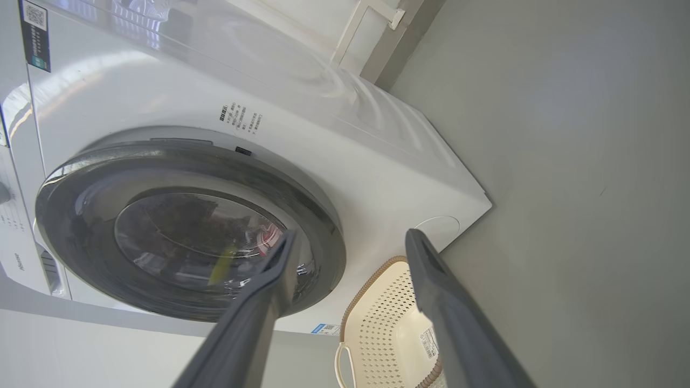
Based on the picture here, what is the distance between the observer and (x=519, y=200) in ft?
1.509

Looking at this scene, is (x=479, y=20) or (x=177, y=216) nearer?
(x=177, y=216)

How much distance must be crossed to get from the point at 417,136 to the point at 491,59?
0.999 ft

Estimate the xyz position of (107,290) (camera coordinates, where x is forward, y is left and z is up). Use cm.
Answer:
(46.8, 43.4, -17.3)

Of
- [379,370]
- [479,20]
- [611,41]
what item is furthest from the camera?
[479,20]

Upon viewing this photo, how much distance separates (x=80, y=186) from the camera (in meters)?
0.308

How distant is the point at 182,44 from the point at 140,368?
1.788m

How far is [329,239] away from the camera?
40.1 centimetres

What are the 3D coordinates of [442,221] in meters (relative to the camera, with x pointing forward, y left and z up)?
(0.482, -0.178, -0.047)

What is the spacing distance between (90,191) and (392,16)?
102.1 cm

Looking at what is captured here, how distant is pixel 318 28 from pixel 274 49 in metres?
0.637

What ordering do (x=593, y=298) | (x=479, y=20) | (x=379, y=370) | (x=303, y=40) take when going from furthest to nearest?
(x=303, y=40) → (x=479, y=20) → (x=379, y=370) → (x=593, y=298)

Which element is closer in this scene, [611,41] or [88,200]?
[88,200]

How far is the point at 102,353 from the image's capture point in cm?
131.5

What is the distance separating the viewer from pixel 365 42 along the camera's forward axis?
1.036 metres

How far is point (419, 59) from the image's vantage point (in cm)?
91.5

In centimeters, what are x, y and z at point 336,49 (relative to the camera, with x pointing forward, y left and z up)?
(101.1, 3.1, 56.7)

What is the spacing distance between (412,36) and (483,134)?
1.771ft

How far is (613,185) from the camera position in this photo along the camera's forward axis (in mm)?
346

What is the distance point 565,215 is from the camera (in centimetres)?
39.0

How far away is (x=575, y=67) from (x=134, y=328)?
2097mm

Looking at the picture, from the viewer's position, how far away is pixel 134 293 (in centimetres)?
48.8
